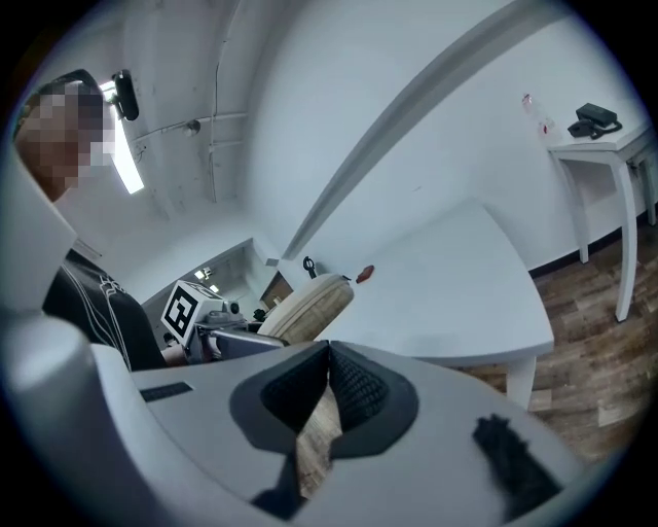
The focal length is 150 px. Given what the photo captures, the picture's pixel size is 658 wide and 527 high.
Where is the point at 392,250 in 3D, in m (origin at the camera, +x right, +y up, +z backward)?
(0.418, 0.082, -1.000)

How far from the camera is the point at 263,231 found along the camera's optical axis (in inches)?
95.87

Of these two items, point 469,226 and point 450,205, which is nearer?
point 469,226

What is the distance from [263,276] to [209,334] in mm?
4176

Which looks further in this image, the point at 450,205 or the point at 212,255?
the point at 212,255

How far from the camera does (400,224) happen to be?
1132 millimetres

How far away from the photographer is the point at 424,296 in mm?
335

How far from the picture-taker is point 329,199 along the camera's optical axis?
143.8cm

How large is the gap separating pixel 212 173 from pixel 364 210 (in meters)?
2.219

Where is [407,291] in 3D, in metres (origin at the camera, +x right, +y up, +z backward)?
(0.221, -0.082, -0.411)

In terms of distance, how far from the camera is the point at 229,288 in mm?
5178

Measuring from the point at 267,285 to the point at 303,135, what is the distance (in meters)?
3.850

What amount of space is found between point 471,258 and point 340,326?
430 mm

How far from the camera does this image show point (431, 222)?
35.73 inches

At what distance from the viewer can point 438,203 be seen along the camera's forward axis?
86.6 cm

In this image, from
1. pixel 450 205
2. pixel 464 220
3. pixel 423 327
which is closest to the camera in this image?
pixel 423 327

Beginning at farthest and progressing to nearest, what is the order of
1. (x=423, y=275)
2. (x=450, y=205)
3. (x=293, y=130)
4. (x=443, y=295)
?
(x=293, y=130), (x=450, y=205), (x=423, y=275), (x=443, y=295)

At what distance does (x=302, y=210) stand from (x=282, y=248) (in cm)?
93.3

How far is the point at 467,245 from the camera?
1.211ft

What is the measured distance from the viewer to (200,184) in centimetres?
194.0

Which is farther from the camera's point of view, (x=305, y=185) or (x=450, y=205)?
(x=305, y=185)

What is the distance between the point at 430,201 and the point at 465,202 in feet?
0.753

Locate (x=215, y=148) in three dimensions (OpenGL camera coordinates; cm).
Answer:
(-142.1, 141.6, -140.8)
